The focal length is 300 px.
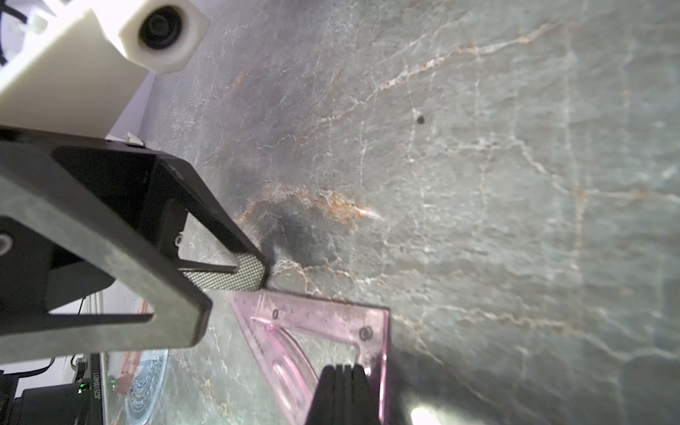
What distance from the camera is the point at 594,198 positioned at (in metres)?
0.070

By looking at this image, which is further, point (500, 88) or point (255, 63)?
point (255, 63)

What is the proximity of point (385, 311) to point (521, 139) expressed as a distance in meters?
0.063

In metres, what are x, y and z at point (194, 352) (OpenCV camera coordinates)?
(-0.096, 0.086, 0.197)

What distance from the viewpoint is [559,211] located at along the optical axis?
0.074 meters

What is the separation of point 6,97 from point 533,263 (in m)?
0.163

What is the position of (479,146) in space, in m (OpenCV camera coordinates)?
(0.042, -0.019, 0.091)

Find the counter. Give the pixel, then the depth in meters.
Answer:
[558, 138], 0.077 meters

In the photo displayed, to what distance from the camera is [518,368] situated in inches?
2.89

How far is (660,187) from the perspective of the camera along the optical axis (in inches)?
2.46

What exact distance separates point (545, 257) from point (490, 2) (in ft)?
0.252

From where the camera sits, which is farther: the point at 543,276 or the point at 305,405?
the point at 305,405

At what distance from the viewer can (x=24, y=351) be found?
0.289ft

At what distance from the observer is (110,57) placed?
10.5 centimetres

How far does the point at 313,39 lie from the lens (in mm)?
170

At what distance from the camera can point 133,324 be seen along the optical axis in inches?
3.79

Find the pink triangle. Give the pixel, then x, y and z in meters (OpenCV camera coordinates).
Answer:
(312,325), at (-0.012, 0.044, 0.125)

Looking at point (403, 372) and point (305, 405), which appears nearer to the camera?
point (403, 372)

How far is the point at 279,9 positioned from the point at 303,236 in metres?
0.160
